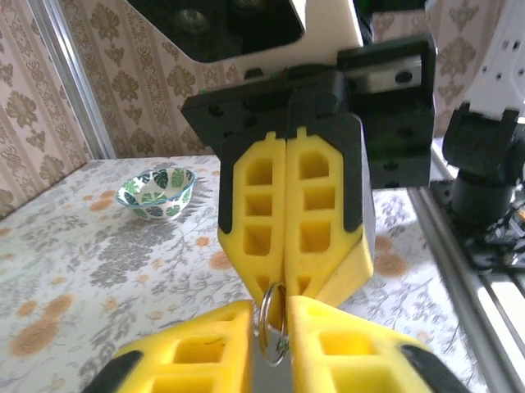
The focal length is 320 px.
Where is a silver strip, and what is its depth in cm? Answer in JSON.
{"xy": [47, 14], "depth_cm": 65.7}
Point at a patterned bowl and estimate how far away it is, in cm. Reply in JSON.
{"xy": [161, 205], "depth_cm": 46.5}
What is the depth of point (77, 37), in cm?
70.1
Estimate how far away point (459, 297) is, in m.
0.323
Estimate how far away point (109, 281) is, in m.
0.403
